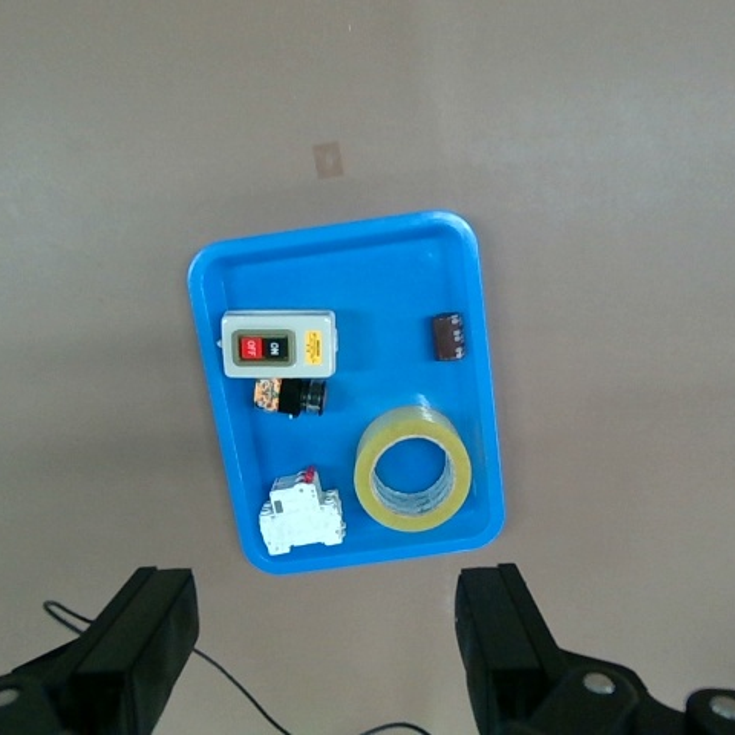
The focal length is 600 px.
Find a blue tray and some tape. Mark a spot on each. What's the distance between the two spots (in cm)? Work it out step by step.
Blue tray: at (388, 274), depth ~ 56.2 cm
Tape: at (401, 512), depth ~ 57.1 cm
Difference across the image ~ 22.7 cm
Depth difference = 57.1 - 56.2 = 0.9 cm
Straight-line distance = sqrt(difference across the image**2 + depth difference**2) = sqrt(22.7**2 + 0.9**2) = 22.7 cm
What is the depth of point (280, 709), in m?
0.669
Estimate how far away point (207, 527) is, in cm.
62.0
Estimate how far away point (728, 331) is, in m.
0.575
